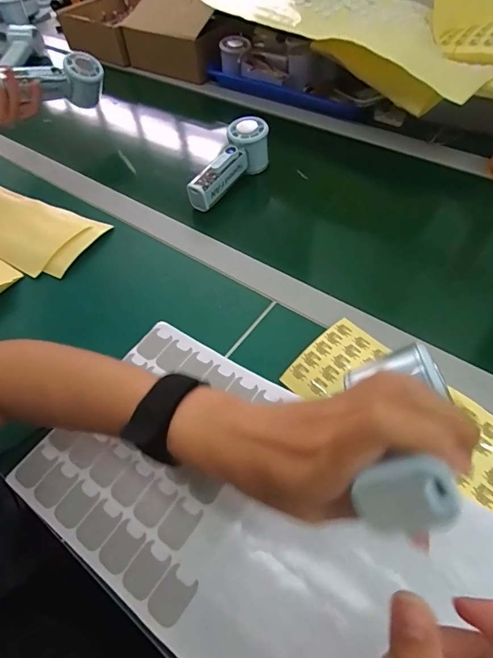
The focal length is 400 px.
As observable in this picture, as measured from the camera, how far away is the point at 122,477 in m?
0.329

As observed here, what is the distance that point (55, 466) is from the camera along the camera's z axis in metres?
0.340

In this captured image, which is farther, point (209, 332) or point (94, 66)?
point (94, 66)

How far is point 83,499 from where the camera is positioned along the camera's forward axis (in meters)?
0.322

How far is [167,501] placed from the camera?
0.314 metres

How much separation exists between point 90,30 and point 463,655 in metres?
1.089

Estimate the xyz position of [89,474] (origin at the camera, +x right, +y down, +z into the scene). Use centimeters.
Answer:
(-13.1, 12.2, 33.3)

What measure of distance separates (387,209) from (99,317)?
1.627ft

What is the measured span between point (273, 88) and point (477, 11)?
335mm

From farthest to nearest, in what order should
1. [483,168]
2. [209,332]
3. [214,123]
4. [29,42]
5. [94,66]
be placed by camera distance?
[29,42] > [214,123] > [94,66] > [483,168] > [209,332]

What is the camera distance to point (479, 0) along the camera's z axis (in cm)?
62.0

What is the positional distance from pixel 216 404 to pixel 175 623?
0.153 m

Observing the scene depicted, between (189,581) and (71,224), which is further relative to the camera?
(71,224)

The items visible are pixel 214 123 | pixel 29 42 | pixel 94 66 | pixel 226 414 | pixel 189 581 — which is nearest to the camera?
pixel 226 414

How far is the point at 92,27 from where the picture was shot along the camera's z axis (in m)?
0.830

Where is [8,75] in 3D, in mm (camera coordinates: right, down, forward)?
(-339, -362, 569)

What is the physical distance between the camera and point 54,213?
1.849ft

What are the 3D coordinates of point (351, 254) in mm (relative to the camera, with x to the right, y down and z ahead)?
(194, -138, 740)

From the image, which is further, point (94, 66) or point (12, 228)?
point (94, 66)

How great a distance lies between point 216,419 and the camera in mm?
238

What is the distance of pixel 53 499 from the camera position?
0.324 m

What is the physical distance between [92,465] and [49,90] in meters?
0.574

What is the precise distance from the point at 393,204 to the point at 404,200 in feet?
0.059
